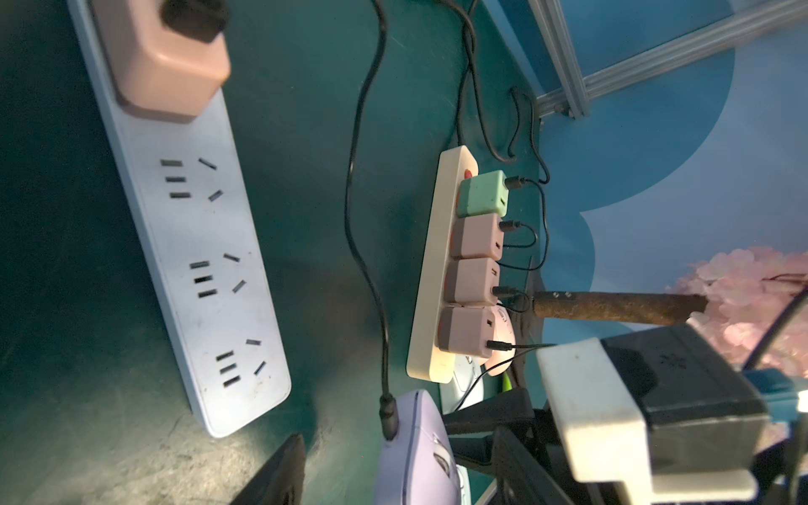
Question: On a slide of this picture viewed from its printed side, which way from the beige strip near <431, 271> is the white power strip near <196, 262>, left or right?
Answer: Left

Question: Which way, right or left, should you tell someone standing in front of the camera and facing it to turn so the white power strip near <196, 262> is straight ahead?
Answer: Right

